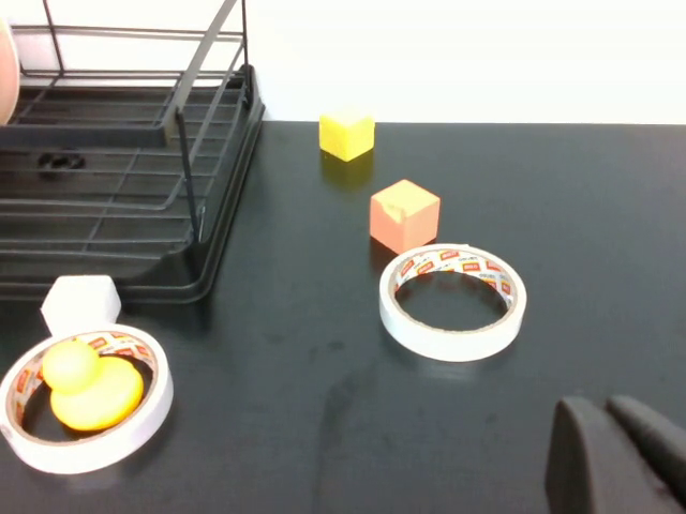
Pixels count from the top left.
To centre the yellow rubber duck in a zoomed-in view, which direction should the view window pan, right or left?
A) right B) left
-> B
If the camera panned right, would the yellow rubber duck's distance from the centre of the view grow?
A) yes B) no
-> A
